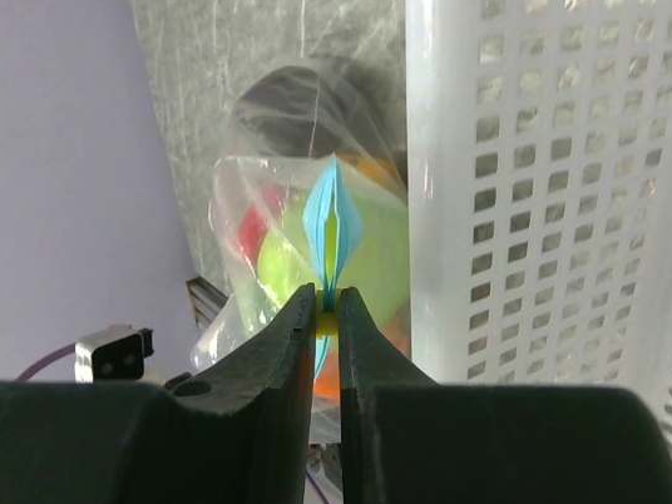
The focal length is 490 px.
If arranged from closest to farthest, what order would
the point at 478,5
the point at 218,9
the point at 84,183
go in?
the point at 478,5 → the point at 218,9 → the point at 84,183

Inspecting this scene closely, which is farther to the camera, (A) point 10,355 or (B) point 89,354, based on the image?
(A) point 10,355

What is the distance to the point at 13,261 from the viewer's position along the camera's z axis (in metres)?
0.62

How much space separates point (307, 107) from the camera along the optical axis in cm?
26.7

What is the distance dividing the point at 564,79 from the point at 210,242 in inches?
21.91

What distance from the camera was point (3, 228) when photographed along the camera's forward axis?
0.61 meters

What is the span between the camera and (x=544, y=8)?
122 millimetres

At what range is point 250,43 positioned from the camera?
39.4 centimetres

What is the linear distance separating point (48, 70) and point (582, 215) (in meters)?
0.64

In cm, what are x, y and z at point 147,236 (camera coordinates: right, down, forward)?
(-27.1, -2.3, 71.2)

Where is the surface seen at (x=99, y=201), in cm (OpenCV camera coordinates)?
(-31.8, -6.9, 66.4)

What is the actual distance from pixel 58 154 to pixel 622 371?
65.3 cm

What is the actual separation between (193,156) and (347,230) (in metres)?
0.49

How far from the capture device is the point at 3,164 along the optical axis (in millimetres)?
590

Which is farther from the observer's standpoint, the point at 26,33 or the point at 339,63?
the point at 26,33

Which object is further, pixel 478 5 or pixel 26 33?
pixel 26 33

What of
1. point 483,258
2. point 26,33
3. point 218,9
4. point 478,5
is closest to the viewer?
point 478,5

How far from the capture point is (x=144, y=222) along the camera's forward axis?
70.6 cm

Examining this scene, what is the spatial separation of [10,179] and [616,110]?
662 millimetres

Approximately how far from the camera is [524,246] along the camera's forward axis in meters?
0.15

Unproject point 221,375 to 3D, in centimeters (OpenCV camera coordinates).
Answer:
(-1.9, 2.0, 8.2)

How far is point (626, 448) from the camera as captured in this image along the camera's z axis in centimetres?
3.1

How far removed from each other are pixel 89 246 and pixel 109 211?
54 mm
